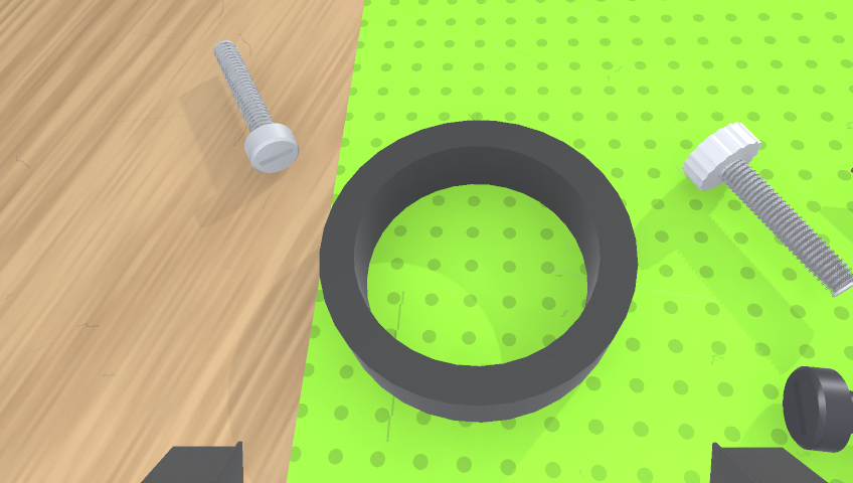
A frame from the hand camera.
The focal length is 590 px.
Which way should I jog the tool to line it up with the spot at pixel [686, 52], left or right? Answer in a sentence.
From the hand's current position, the spot at pixel [686, 52] is to the right.
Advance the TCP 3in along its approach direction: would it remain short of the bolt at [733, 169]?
yes
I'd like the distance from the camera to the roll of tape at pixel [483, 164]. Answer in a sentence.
From where the picture was taken, the roll of tape is about 8.3in away.
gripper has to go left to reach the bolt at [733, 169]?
no
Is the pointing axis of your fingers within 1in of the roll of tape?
no
